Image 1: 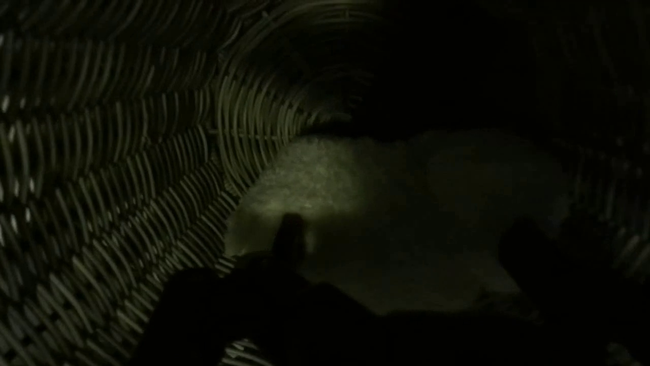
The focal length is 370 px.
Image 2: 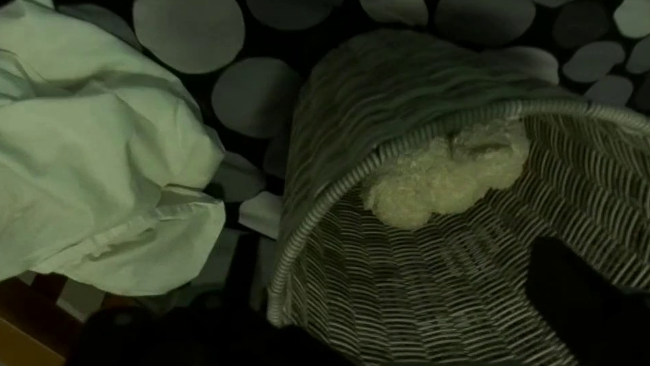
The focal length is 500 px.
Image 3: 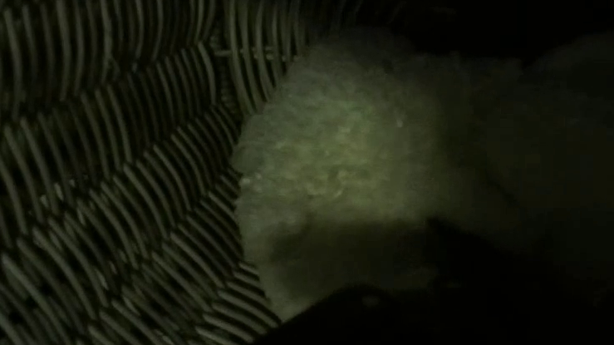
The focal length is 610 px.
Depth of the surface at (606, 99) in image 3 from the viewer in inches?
5.5 inches
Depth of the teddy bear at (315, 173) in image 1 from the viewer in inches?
6.4 inches
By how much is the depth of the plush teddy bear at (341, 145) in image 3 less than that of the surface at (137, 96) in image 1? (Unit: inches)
1.3 inches
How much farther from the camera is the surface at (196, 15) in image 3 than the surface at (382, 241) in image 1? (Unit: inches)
3.0 inches
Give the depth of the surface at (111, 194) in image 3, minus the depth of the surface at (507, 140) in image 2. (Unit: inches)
-10.2 inches
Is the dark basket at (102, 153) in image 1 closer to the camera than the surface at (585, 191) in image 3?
no
